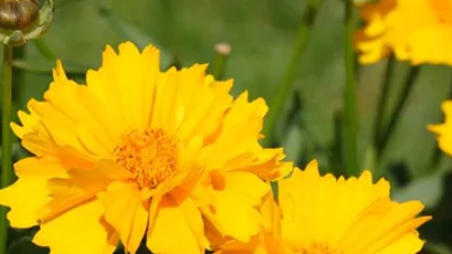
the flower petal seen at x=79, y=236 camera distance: 31 centimeters
